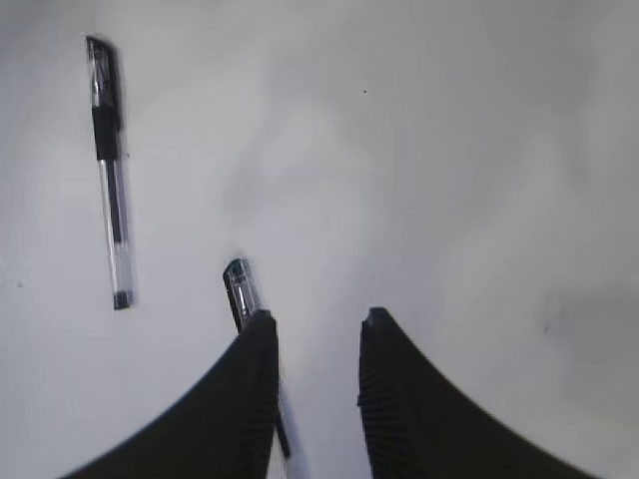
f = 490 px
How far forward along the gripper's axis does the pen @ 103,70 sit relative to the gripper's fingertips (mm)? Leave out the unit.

180

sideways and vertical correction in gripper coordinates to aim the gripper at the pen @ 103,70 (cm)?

left: 11.2, then up: 3.7

